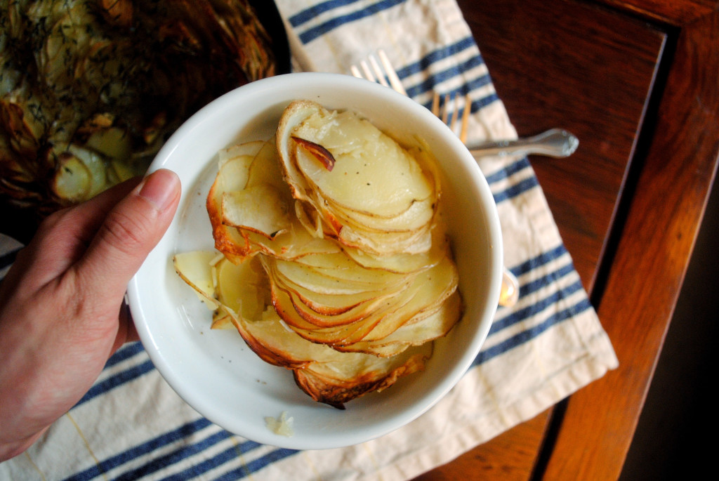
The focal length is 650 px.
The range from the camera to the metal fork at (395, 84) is 36.1 centimetres.
